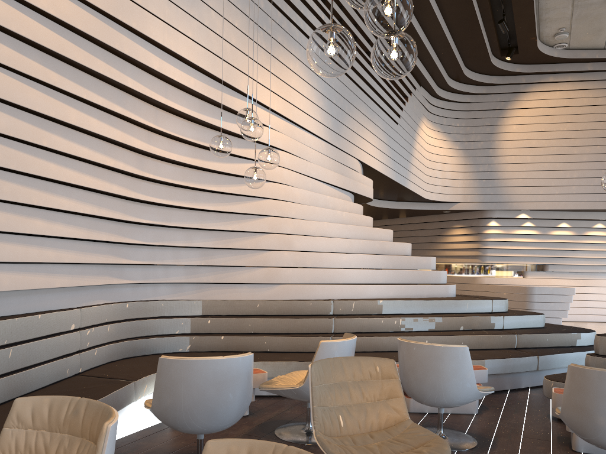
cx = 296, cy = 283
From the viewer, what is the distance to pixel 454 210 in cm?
1263

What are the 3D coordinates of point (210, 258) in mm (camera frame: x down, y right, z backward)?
(-259, -882, -5316)

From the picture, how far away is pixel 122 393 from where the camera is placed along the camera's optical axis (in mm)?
3787

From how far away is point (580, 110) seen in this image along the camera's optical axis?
38.8 feet

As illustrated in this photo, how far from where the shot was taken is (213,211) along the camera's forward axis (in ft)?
17.4

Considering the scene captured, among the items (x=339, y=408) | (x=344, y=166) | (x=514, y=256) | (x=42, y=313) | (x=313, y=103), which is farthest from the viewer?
(x=514, y=256)

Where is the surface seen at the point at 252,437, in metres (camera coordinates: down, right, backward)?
(1.15, -0.33, -3.88)

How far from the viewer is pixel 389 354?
215 inches

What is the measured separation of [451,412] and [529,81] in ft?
33.2

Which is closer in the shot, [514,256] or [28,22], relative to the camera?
[28,22]

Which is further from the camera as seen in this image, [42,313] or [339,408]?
[42,313]

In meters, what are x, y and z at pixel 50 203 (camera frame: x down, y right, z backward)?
(-0.53, -1.62, -3.41)

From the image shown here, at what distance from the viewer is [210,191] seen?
200 inches

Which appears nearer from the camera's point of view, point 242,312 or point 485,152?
point 242,312

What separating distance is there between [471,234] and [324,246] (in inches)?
325

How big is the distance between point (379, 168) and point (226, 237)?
426 cm

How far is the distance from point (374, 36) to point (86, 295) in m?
6.62

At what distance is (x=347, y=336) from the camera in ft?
13.4

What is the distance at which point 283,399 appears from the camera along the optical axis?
5.00 meters

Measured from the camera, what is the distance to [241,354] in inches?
119

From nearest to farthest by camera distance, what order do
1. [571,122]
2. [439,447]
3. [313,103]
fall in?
1. [439,447]
2. [313,103]
3. [571,122]

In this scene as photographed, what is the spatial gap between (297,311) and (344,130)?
2.93 metres

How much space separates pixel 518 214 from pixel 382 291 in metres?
7.78
